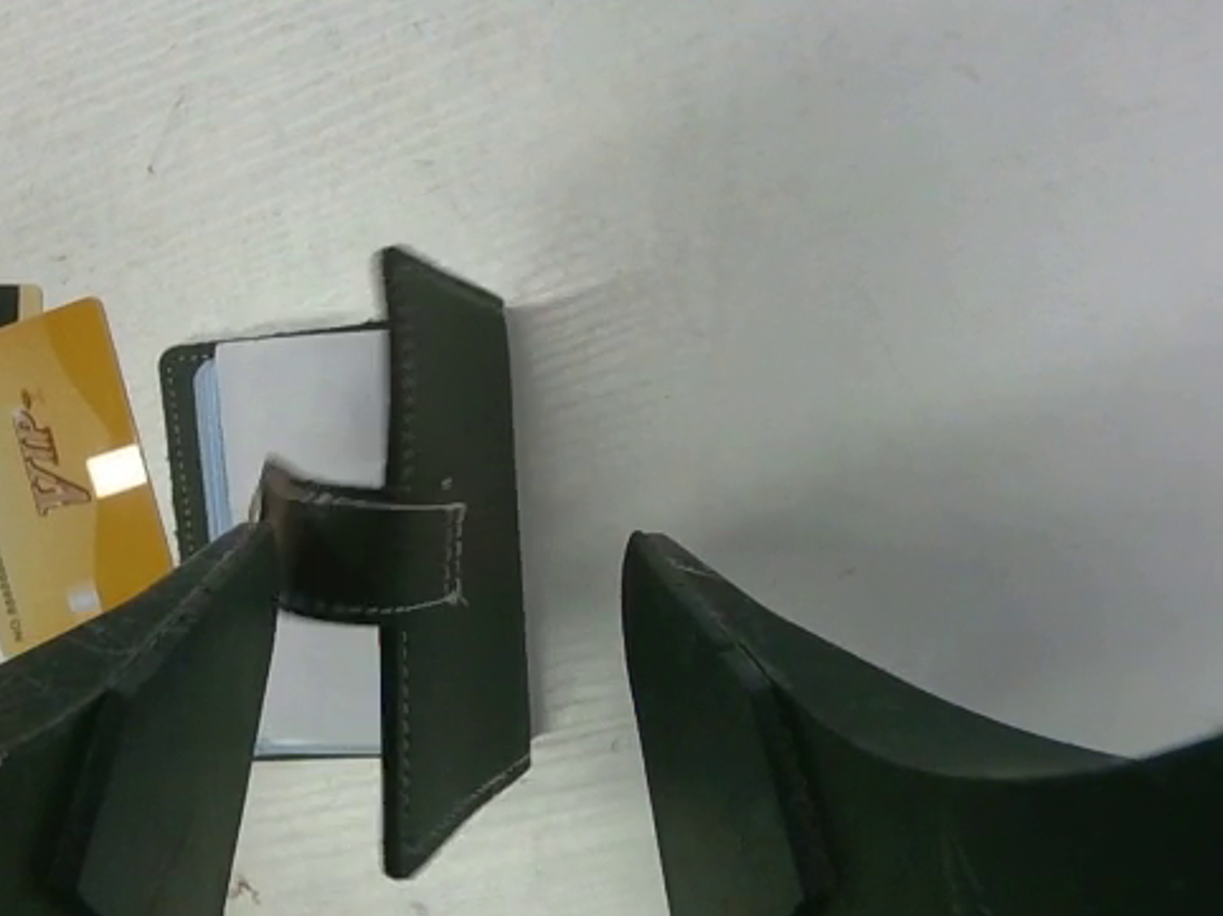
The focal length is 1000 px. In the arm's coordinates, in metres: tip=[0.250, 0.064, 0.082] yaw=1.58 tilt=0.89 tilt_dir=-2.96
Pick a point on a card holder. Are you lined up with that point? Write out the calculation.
Card holder: pixel (412, 556)
Where the gripper would land, going straight down: (529, 506)
Error right in the image ≈ -0.010 m
Error up in the image ≈ -0.003 m
Image right, in the arm's axes = (cos(yaw), sin(yaw)) = (cos(1.58), sin(1.58)) = (-0.009, 1.000)
Image up, in the arm's axes = (-sin(yaw), cos(yaw)) = (-1.000, -0.009)
Move = error right · image right + error up · image up = -0.010 · (-0.009, 1.000) + (-0.003) · (-1.000, -0.009) = (0.003, -0.010) m
Target = tip + move = (0.250, 0.064) + (0.003, -0.010) = (0.253, 0.054) m
Length of the move = √(0.003² + (-0.010)²) = 0.010 m
Lined up (within 0.02 m)? 0.010 < 0.02, so yes
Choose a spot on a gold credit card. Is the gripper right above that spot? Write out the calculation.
Gold credit card: pixel (69, 536)
Where the gripper would land, going straight down: (529, 506)
Error right in the image ≈ -0.120 m
Error up in the image ≈ -0.010 m
Image right, in the arm's axes = (cos(yaw), sin(yaw)) = (cos(1.58), sin(1.58)) = (-0.009, 1.000)
Image up, in the arm's axes = (-sin(yaw), cos(yaw)) = (-1.000, -0.009)
Move = error right · image right + error up · image up = -0.120 · (-0.009, 1.000) + (-0.010) · (-1.000, -0.009) = (0.011, -0.120) m
Target = tip + move = (0.250, 0.064) + (0.011, -0.120) = (0.261, -0.056) m
Length of the move = √(0.011² + (-0.120)²) = 0.121 m
Lined up (within 0.02 m)? 0.121 ≥ 0.02, so no
